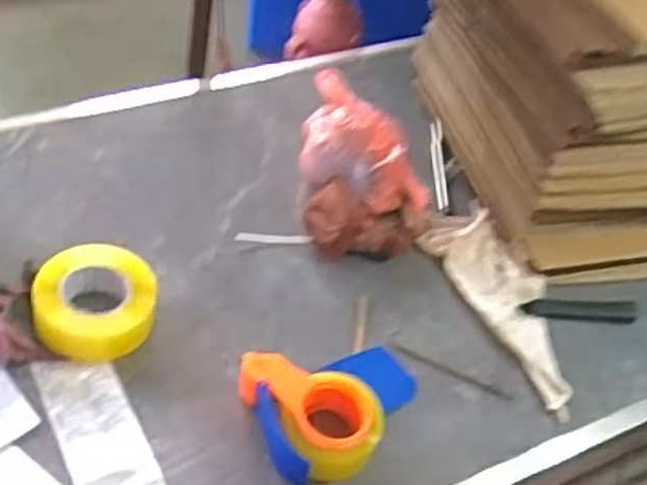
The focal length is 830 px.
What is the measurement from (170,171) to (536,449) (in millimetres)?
614

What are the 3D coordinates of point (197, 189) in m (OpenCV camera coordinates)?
(-0.179, -0.076, 1.171)

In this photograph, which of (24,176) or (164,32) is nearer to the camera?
(24,176)

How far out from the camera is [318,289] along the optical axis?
1.055 metres

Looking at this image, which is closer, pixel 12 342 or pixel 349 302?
pixel 12 342

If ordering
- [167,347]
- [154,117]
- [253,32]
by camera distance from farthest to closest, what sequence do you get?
[253,32], [154,117], [167,347]

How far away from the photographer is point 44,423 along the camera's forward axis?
2.865 feet

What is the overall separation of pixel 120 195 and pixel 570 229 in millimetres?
597

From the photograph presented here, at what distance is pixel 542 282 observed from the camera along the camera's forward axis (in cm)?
107.7

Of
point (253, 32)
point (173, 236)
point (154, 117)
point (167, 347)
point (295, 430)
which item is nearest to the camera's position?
point (295, 430)

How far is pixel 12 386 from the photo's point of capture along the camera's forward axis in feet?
2.935

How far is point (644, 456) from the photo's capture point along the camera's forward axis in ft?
4.299

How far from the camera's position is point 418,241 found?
112.1cm

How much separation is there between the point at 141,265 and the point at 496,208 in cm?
48.0

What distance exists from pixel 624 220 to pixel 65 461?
0.755 meters

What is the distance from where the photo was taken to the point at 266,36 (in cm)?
198.7

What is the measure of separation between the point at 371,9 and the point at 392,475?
105.9cm

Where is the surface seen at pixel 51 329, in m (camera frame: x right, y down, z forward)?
(-0.303, 0.097, 0.910)

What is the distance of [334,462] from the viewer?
33.86 inches

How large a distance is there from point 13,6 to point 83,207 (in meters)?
1.055

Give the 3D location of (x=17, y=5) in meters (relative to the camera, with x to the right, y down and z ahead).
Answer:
(-0.720, -0.556, 1.920)

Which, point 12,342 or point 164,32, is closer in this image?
point 12,342

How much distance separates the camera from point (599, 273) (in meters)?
1.117
